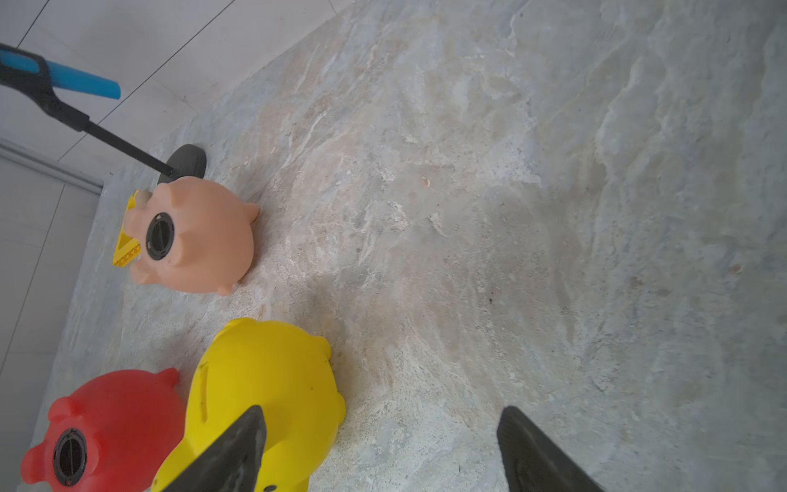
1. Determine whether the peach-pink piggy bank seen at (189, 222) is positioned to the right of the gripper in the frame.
No
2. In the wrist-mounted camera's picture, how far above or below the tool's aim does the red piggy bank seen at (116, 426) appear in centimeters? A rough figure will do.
15 cm down
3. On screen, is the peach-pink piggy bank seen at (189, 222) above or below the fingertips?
Above
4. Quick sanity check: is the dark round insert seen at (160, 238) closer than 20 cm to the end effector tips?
No
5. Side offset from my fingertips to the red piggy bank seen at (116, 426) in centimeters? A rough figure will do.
24 cm to the left
